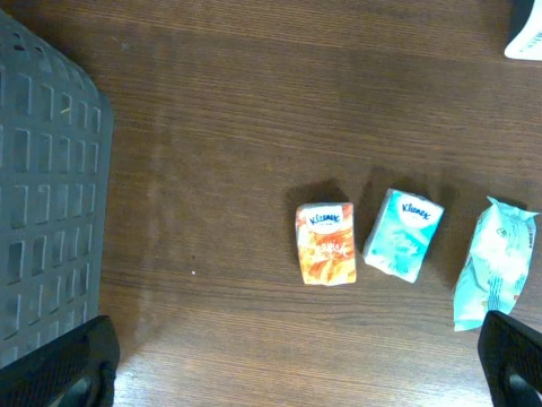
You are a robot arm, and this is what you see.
1. Give me the longest visible dimension of the tissue packs.
Options: 7.8 cm | 5.5 cm
7.8 cm
2. need width of the tissue packs
Options: 3.1 cm | 9.2 cm | 15.9 cm | 5.3 cm
5.3 cm
3. Compute the depth of the tissue packs in camera coordinates.
Options: 34.6 cm | 51.8 cm
34.6 cm
